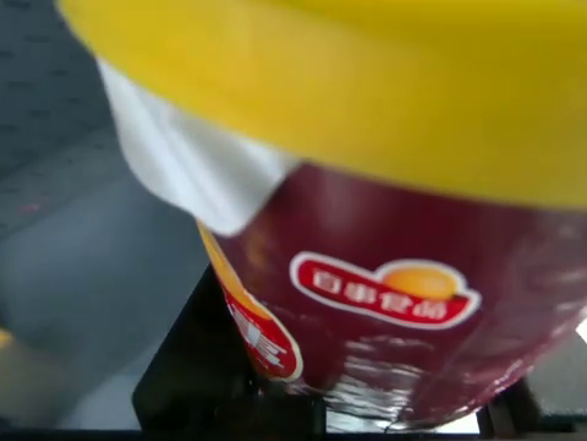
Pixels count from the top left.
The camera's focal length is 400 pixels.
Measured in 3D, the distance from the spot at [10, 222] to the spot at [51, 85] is 120 mm.
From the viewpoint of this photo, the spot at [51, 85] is 286 mm away.
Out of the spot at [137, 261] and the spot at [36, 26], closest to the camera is the spot at [36, 26].
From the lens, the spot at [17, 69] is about 265 mm away.
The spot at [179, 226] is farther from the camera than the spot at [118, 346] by 58 mm.
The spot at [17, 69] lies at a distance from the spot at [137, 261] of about 154 mm.
